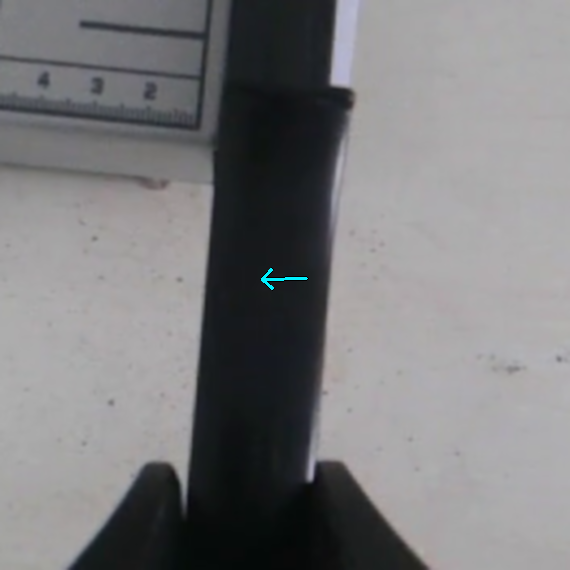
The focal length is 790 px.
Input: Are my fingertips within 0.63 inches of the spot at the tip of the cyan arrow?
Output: no
